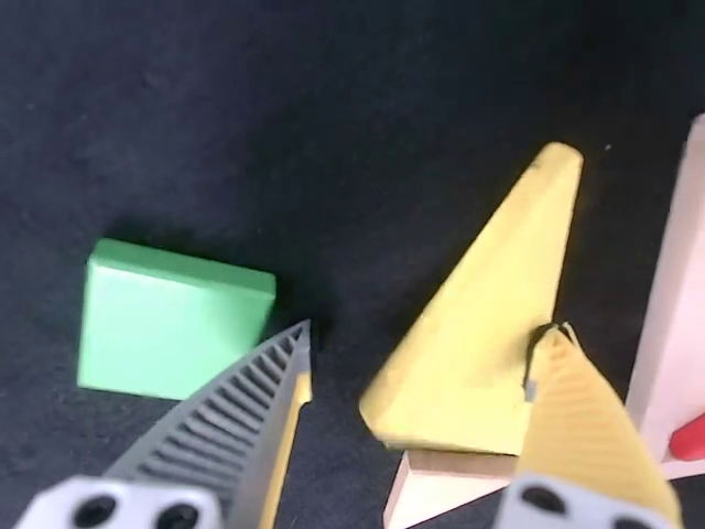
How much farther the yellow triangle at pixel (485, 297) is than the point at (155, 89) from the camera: 35 mm.
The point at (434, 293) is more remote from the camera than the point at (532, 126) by 23 mm.
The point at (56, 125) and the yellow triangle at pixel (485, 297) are 95 mm apart.
